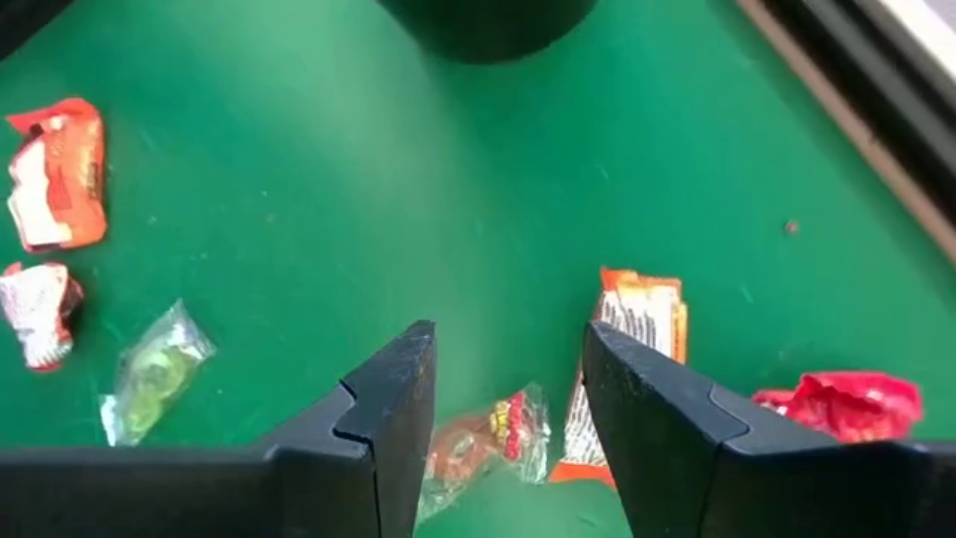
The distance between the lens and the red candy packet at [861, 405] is 0.158 m.
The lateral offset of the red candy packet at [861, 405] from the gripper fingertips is 0.117 m right.
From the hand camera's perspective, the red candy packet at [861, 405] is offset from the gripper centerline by 0.043 m down.
